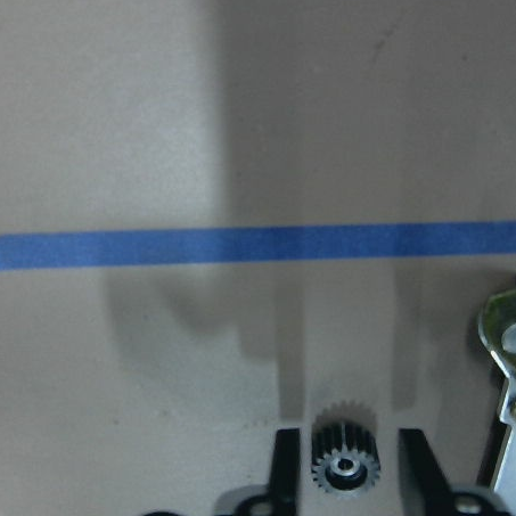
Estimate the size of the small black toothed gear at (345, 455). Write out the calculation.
True size: about 2.4 cm
Opposite edges: (345, 422), (345, 497)
Size in the image = 497 - 422 = 75 px
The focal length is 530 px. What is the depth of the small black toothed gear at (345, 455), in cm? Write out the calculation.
Depth = focal length * true size / size in the image = 530 * 2.4 / 75 = 17.0 cm
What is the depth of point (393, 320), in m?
0.16
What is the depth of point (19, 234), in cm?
13.7
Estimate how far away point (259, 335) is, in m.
0.15
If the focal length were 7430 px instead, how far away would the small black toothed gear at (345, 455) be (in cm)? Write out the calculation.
Depth = focal length * true size / size in the image = 7430 * 2.4 / 75 = 237.8 cm
